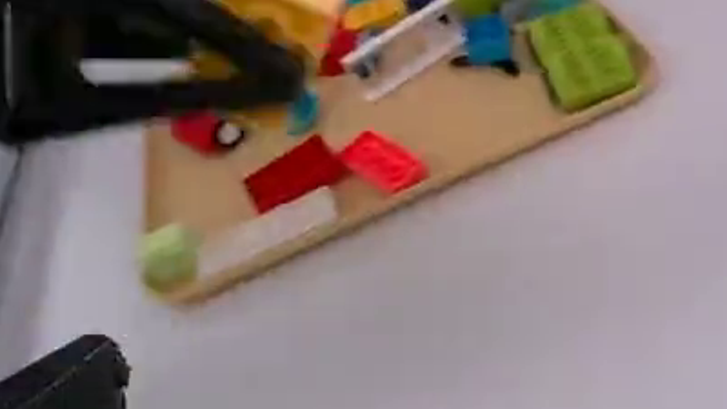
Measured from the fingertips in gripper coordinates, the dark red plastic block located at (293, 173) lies 4.7 inches to the left, 7.1 inches down and 13.9 inches forward.
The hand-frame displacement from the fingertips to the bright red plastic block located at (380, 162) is 2.3 inches to the left, 6.9 inches down and 14.0 inches forward.
